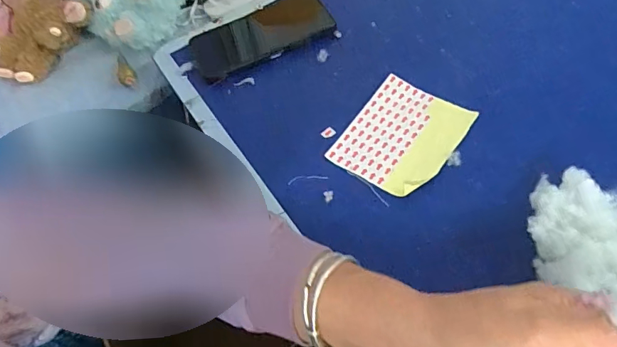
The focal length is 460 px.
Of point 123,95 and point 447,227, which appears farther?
point 123,95

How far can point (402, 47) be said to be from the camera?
1.715ft

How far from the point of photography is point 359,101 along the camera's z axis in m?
0.47

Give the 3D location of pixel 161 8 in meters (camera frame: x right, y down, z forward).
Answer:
(-0.185, -0.207, 0.578)

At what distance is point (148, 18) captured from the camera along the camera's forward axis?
0.57 m

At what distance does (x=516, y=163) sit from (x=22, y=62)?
0.58 meters

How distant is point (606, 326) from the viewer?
0.777ft

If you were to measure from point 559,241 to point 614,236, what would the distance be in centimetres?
3.4

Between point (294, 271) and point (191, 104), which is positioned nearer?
point (294, 271)

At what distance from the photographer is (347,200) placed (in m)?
0.41

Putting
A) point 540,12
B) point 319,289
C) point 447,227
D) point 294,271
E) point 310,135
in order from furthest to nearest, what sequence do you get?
1. point 540,12
2. point 310,135
3. point 447,227
4. point 294,271
5. point 319,289

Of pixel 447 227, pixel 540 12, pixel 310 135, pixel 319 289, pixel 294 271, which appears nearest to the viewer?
pixel 319 289

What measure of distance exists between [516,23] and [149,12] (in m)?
0.44

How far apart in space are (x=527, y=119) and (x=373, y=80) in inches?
6.27

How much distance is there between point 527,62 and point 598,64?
2.64 inches

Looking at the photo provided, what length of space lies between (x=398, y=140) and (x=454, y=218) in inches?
3.72

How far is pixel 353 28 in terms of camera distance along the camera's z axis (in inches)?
21.14

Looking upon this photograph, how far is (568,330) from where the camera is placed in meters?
0.24

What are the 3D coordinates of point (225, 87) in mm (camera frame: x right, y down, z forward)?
(-90, -95, 506)

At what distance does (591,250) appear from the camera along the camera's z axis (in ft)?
1.03

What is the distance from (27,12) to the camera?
1.914 ft

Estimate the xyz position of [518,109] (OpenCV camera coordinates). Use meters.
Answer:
(0.212, -0.065, 0.458)

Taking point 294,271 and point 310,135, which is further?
point 310,135
